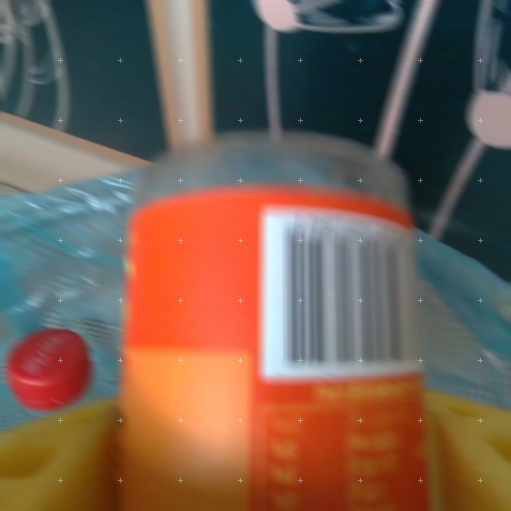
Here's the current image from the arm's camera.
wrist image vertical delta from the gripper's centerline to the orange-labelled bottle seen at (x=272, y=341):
up by 0.034 meters
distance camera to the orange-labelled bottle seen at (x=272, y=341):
0.062 meters
